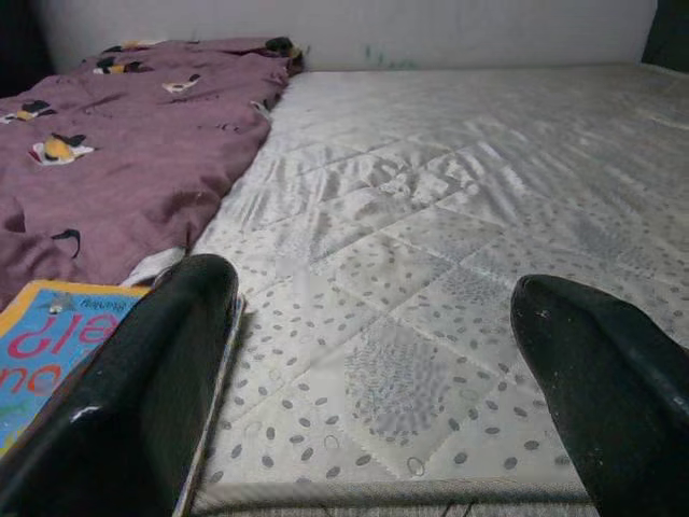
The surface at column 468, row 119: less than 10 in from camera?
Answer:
no
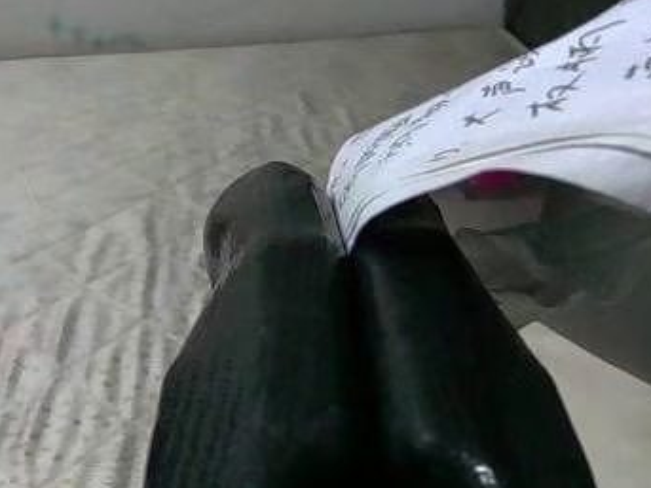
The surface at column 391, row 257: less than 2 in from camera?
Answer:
no
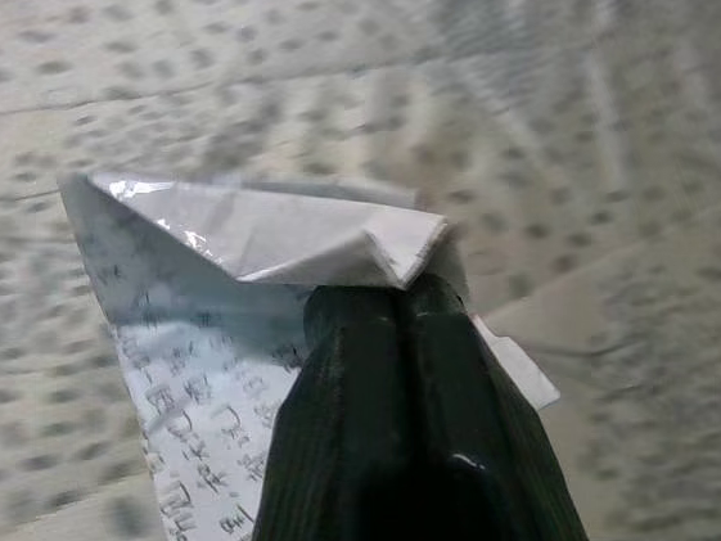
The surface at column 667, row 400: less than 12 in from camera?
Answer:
yes
